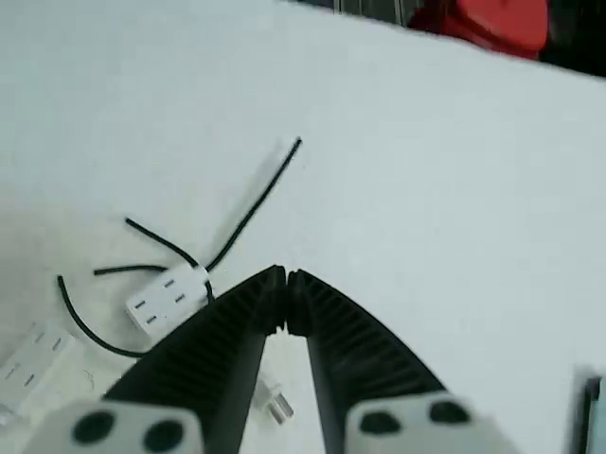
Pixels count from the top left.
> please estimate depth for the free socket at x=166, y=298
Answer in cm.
27.9 centimeters.
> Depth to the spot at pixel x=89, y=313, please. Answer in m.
0.286 meters.
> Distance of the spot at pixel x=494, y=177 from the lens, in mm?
419 millimeters.
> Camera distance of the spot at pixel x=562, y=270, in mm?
400 millimeters.
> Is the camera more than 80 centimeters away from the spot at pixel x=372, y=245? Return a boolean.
False
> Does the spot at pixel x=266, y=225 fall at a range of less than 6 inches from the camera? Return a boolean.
False
